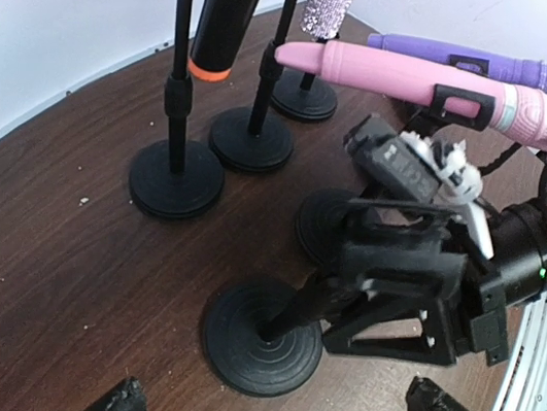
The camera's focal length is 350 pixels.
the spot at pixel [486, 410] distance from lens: 31.3 cm
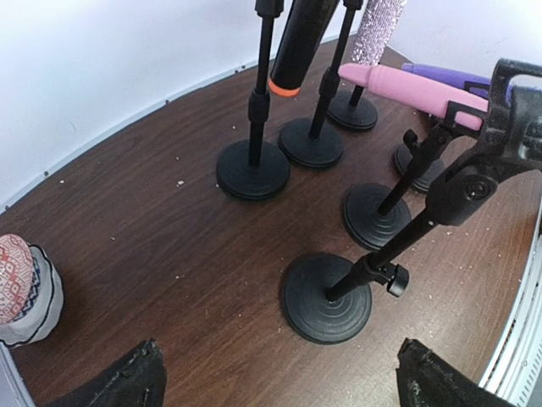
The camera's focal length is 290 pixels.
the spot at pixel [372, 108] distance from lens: 52.1 cm
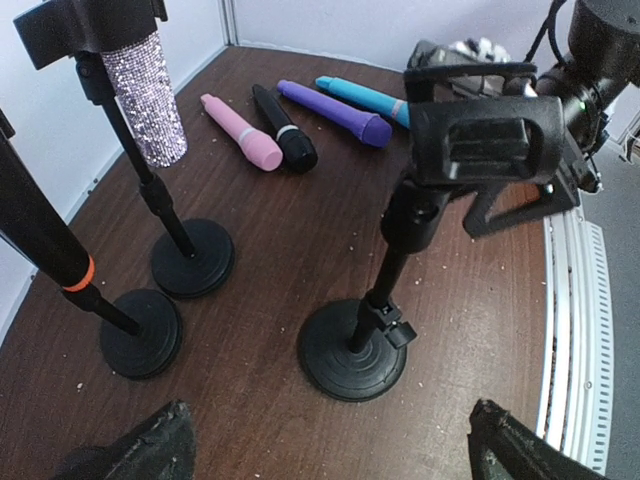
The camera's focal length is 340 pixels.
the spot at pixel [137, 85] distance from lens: 17.0 cm
